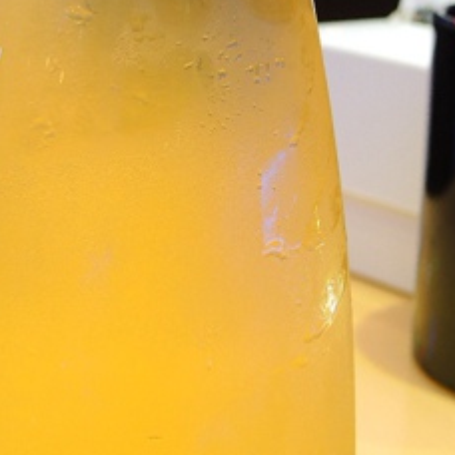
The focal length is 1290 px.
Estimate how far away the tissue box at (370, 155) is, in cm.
60.0
